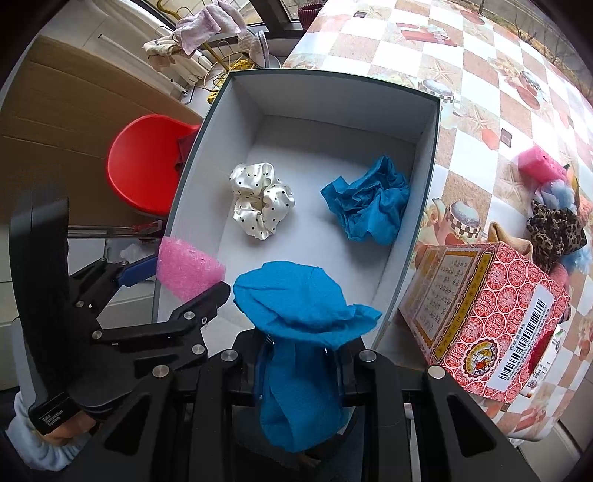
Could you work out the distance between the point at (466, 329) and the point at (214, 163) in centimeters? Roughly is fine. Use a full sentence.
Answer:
The straight-line distance between the point at (466, 329) and the point at (214, 163) is 26 cm.
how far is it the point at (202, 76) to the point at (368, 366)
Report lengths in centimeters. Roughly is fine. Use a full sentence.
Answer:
Taking depth into account, the point at (202, 76) and the point at (368, 366) are 143 cm apart.
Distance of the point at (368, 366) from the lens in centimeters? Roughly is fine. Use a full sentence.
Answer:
In camera coordinates, the point at (368, 366) has a depth of 7 cm.
